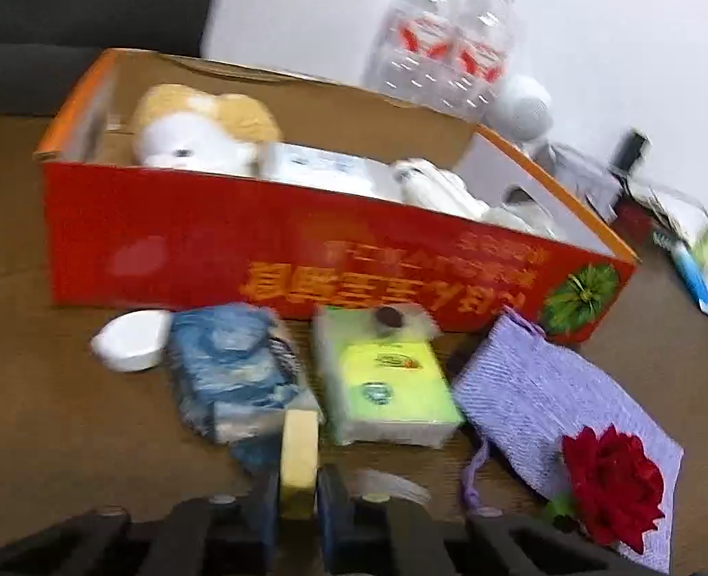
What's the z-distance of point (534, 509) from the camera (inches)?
8

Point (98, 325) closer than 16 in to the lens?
Yes.

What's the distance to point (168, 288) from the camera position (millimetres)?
208

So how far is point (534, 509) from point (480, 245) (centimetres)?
12

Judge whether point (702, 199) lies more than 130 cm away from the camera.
No.

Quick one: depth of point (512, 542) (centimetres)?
8

